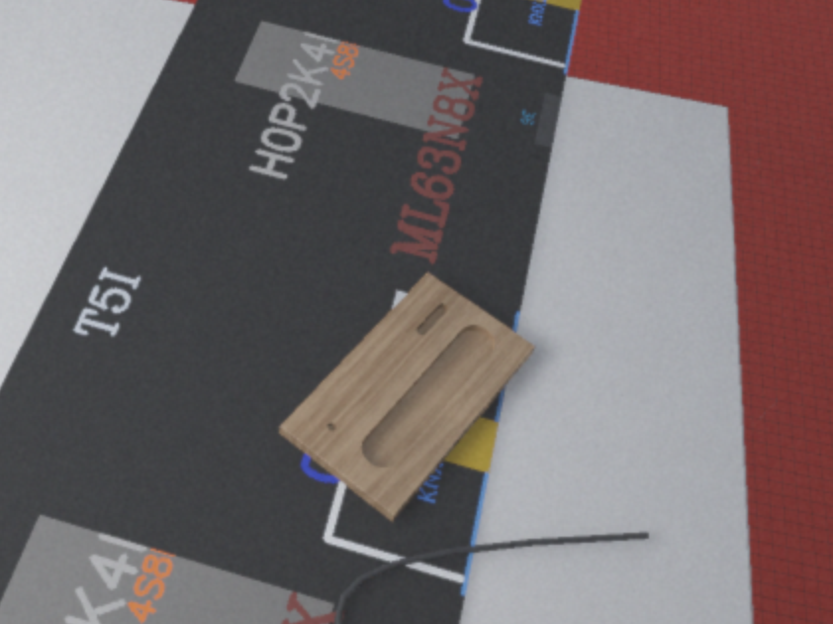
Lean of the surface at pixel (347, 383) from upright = 90°
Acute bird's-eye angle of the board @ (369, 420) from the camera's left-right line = 54°
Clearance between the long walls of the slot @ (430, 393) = 22 mm
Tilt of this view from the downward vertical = 35°
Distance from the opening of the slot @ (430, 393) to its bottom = 6 mm
